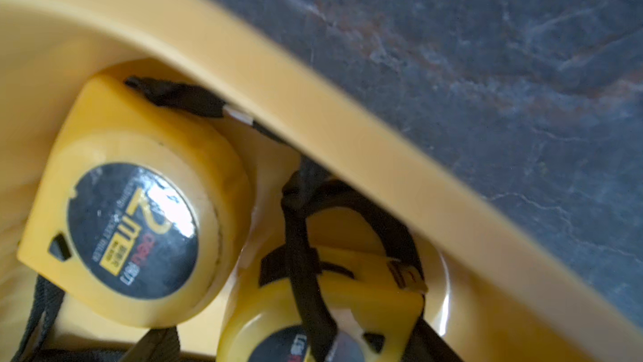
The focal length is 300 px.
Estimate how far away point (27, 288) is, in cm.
11.4
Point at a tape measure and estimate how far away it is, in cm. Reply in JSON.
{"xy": [138, 224], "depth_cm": 7.4}
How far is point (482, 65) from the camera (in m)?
0.09
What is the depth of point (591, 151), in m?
0.09
